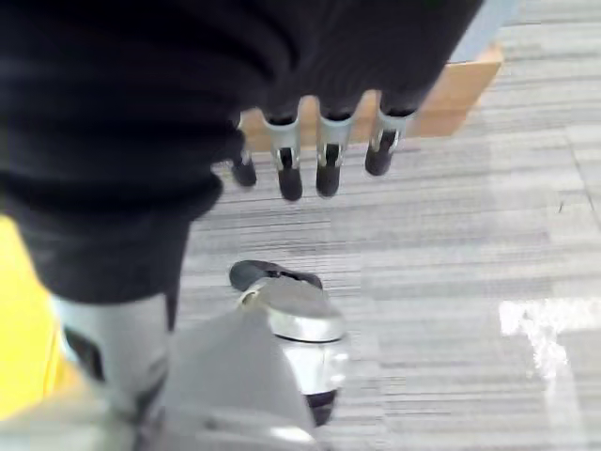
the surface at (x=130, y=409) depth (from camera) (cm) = 7.0
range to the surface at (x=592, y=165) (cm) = 57.0
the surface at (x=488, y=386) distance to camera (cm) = 48.1
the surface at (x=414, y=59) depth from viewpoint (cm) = 7.6
